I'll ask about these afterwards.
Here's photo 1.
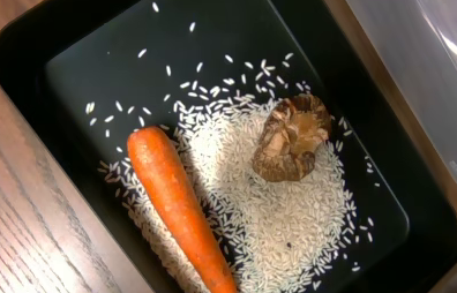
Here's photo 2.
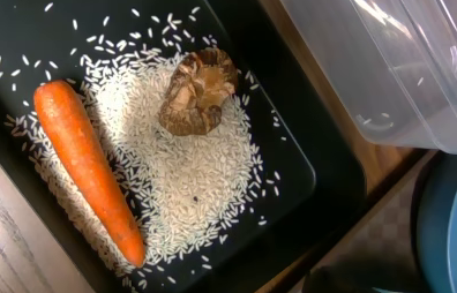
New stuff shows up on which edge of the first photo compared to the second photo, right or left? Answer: left
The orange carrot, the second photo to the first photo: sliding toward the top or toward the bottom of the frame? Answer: toward the bottom
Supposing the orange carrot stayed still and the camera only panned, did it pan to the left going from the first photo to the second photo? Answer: no
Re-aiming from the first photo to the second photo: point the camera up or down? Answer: down
